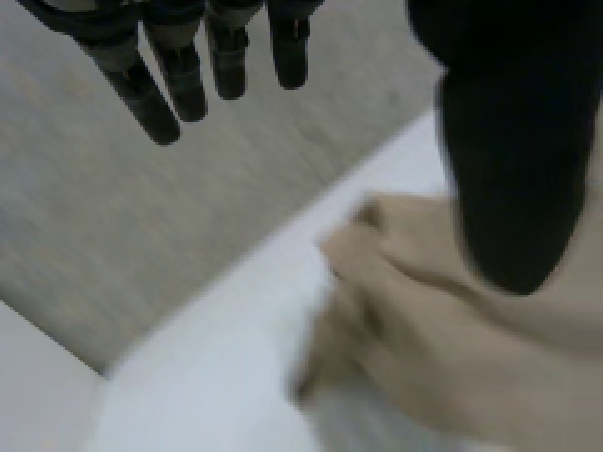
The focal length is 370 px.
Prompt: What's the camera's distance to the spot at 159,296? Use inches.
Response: 27.1

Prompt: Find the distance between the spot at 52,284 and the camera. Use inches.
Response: 24.4

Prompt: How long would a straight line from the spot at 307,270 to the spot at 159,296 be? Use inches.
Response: 11.8

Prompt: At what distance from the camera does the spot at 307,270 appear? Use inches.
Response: 22.9

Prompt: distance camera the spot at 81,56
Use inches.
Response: 21.7

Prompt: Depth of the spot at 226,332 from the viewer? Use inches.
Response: 22.9

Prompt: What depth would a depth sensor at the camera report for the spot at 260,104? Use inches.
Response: 26.1

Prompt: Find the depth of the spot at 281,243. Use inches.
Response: 27.4

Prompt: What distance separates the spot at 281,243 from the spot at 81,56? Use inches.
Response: 17.1

